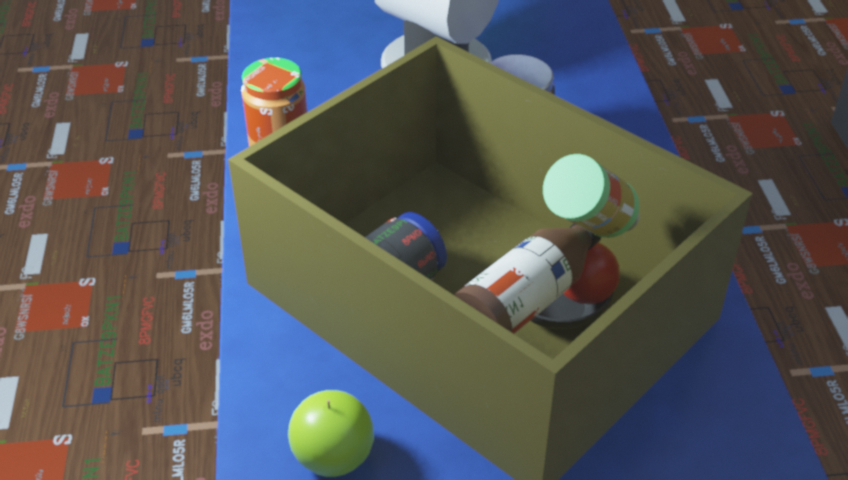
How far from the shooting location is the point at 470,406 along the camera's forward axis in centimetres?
98.8

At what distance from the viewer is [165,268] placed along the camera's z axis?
84.54 inches

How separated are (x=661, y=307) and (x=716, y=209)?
0.435 ft

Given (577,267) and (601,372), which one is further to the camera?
(577,267)

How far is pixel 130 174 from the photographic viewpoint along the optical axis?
7.743 ft

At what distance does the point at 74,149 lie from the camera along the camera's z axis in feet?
7.95

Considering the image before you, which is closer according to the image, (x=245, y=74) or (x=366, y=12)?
(x=245, y=74)

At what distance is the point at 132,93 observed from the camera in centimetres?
258.0

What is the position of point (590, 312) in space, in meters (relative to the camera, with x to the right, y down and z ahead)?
(0.171, 0.075, 1.137)

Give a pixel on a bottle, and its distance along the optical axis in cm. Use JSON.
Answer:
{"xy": [530, 276], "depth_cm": 100.2}

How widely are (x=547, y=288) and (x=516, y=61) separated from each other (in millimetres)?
373

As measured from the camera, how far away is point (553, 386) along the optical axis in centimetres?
88.1

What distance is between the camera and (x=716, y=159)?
7.861 ft

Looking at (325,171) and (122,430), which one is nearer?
(325,171)

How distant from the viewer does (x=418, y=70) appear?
1.22 metres

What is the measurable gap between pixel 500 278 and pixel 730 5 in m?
2.11

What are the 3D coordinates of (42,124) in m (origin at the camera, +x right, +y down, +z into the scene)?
(-0.861, -0.261, 2.492)

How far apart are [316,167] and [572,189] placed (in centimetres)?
30.5
